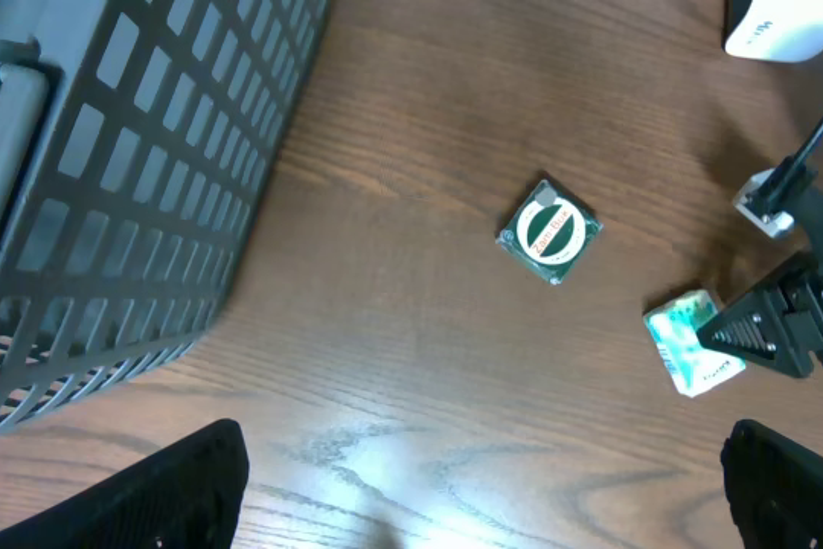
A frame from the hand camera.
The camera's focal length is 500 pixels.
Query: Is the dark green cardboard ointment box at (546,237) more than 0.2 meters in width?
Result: No.
